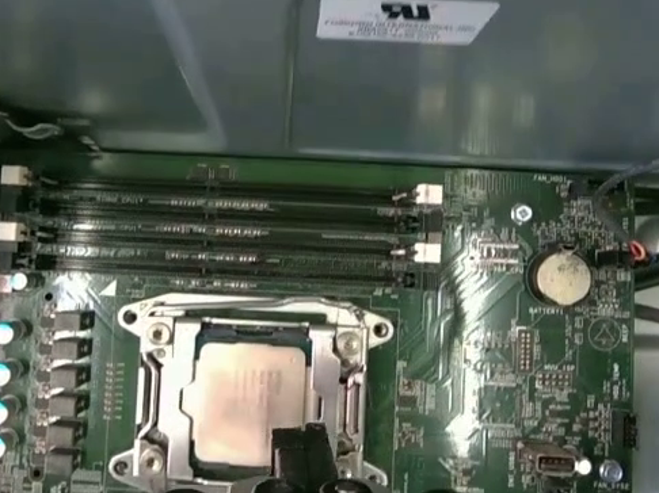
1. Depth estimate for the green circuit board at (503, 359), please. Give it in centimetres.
~20.1 cm
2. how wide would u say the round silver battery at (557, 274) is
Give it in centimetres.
~2.3 cm
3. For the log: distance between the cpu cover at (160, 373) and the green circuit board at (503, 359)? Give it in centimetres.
~12.8 cm
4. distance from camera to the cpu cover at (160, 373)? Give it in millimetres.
~197 mm
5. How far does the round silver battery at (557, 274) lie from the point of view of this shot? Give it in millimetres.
~197 mm
